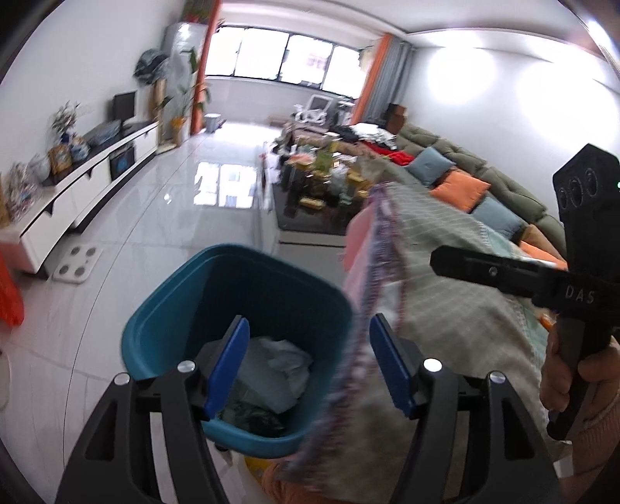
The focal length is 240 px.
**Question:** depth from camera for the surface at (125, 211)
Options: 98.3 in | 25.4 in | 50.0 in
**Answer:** 50.0 in

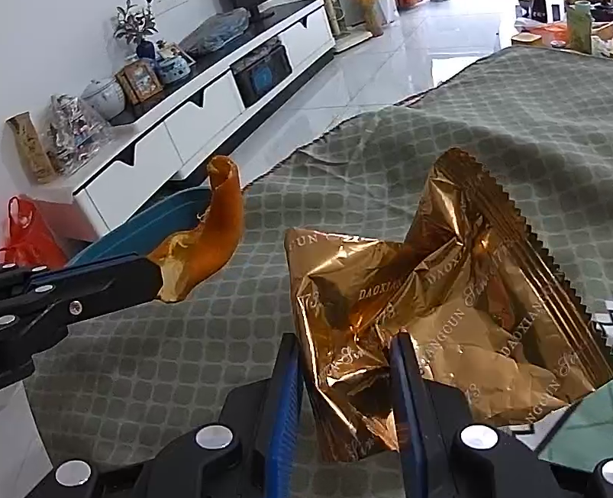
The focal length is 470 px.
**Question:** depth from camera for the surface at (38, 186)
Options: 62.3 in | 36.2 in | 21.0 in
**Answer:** 62.3 in

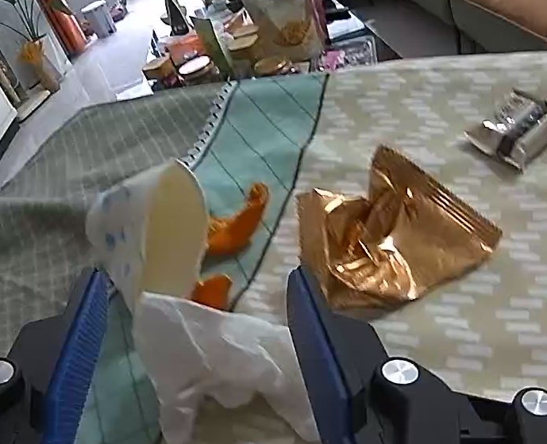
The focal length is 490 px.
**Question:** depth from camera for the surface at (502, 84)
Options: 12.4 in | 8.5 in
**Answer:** 12.4 in

